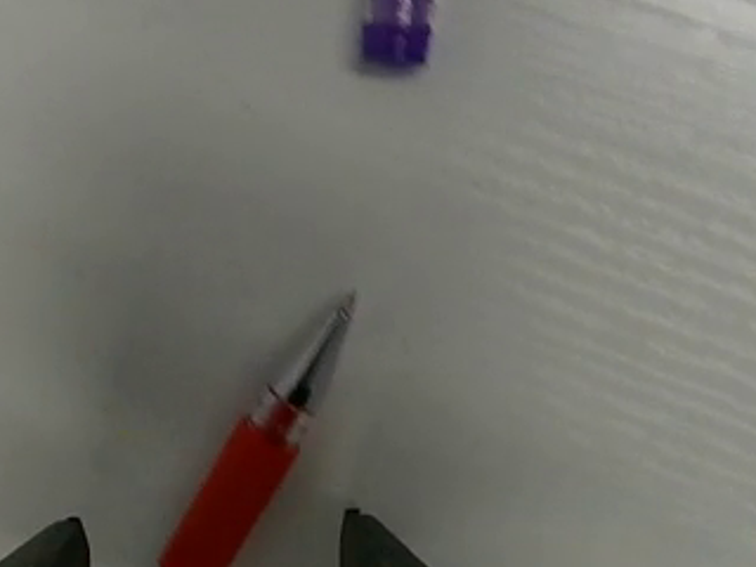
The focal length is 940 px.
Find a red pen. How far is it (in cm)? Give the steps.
Position in the image: (258, 452)
Opposite edges: (177, 529), (233, 561)
Size in the image = √((233 − 177)² + (561 − 529)²) = 64 px
True size ≈ 1.0 cm
Distance from the camera = focal length × true size / size in the image = 940 × 1.0 / 64 = 14.7 cm
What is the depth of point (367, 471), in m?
0.146
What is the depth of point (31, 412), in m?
0.156
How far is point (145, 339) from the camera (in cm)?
14.8
